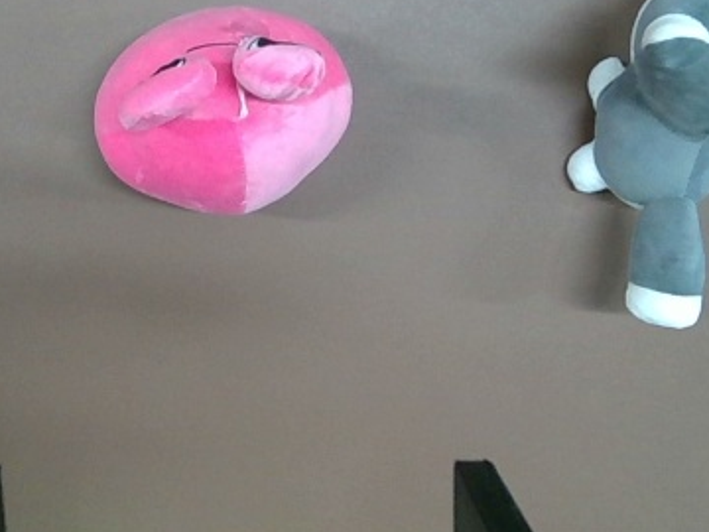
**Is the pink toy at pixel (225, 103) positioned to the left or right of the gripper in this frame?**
Hmm, left.

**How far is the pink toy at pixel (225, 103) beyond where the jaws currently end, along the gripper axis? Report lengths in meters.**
I'd say 0.327 m.

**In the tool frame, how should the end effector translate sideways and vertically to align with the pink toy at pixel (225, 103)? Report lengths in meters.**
Move the gripper 0.021 m left and 0.081 m up.

